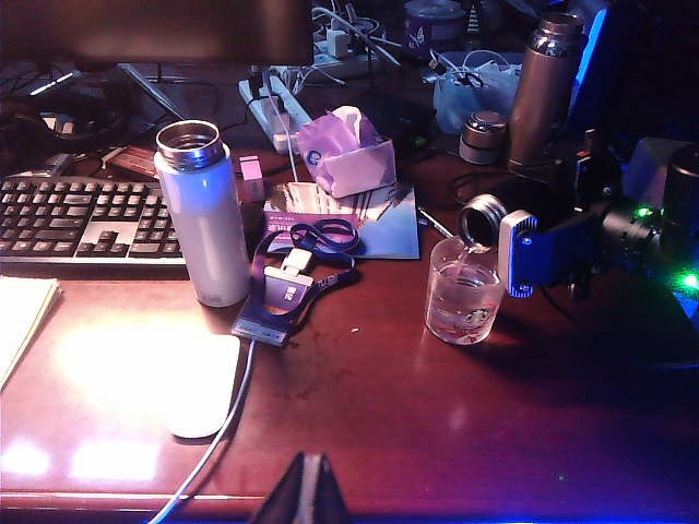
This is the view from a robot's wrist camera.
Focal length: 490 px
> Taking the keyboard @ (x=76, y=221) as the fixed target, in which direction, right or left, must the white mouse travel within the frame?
Left.
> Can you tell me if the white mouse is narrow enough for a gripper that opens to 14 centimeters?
Yes.
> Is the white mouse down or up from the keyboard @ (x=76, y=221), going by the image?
Down.
